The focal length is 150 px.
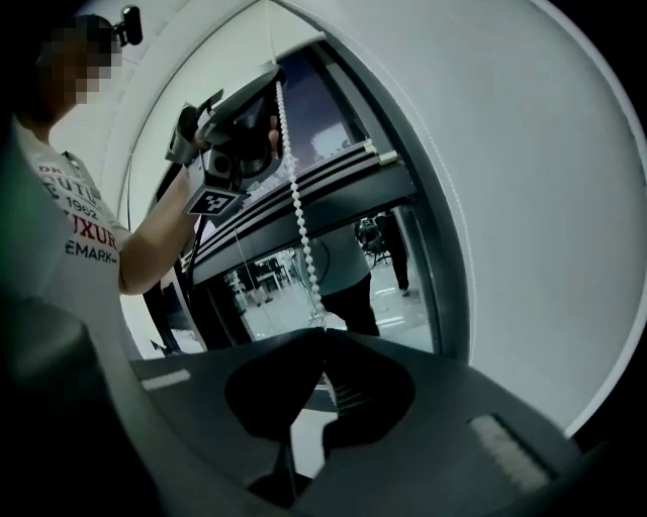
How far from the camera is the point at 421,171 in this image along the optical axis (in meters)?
0.203

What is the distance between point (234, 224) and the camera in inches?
14.69

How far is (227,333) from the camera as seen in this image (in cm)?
66.8

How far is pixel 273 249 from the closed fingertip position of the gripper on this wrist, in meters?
0.286

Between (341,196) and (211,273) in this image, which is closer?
(341,196)

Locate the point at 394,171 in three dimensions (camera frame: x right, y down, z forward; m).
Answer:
(0.127, -0.159, 0.252)

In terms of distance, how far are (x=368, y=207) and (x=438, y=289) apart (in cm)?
24.2

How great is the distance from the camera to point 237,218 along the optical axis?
0.369 metres

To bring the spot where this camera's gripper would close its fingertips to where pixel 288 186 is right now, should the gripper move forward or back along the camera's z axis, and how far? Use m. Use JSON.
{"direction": "forward", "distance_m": 0.203}

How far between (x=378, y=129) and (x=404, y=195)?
0.445 feet

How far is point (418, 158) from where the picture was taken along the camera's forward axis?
0.199 meters

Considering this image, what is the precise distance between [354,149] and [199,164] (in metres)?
0.257

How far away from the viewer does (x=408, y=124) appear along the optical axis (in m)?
0.189

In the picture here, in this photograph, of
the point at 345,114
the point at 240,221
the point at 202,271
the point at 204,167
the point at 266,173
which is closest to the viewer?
the point at 204,167

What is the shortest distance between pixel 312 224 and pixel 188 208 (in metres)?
0.221

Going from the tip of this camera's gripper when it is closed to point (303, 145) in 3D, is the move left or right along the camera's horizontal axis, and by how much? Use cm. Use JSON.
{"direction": "left", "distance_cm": 4.6}

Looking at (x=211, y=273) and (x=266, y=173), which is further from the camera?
(x=211, y=273)

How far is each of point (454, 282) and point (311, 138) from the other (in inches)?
16.26

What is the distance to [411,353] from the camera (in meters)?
0.057

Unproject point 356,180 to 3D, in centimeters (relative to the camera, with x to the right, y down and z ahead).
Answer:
(5.7, -14.5, 27.4)

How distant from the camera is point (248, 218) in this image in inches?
13.84

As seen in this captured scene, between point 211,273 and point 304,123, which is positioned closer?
point 304,123

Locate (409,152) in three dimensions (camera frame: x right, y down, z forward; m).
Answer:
(0.135, -0.167, 0.203)

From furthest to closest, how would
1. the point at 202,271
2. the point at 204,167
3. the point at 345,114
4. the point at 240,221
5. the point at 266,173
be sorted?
the point at 202,271 → the point at 240,221 → the point at 345,114 → the point at 266,173 → the point at 204,167

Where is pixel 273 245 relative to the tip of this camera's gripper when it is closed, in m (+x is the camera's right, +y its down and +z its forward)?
(-0.120, -0.076, 0.246)

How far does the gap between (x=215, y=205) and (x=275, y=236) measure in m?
0.186

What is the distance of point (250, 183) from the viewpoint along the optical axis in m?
0.167
